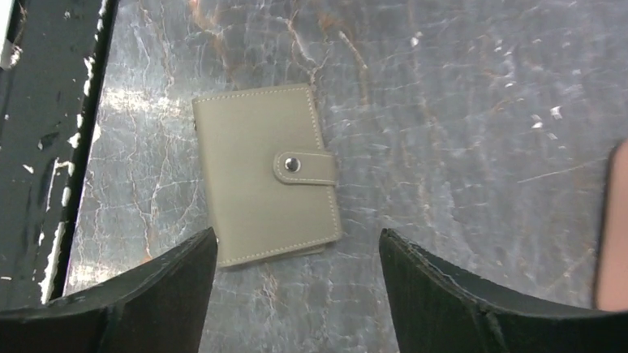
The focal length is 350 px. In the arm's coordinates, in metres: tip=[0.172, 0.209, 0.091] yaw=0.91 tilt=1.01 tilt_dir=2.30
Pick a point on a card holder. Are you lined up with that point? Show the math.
Card holder: at (268, 162)
Where the gripper would land if lowered vertically: (267, 233)
Error right in the image: about 0.000 m
Error up in the image: about 0.044 m
Image right, in the arm's axes = (cos(yaw), sin(yaw)) = (cos(0.91), sin(0.91)) = (0.614, 0.790)
Image up, in the arm's axes = (-sin(yaw), cos(yaw)) = (-0.790, 0.614)
Move = error right * image right + error up * image up = 0.000 * (0.614, 0.790) + 0.044 * (-0.790, 0.614) = (-0.035, 0.027) m
Target = tip + move = (0.172, 0.209) + (-0.035, 0.027) = (0.137, 0.236) m
Distance to move = sqrt((-0.035)^2 + 0.027^2) = 0.044 m
Lined up (within 0.02 m)? 0.044 >= 0.02, so no
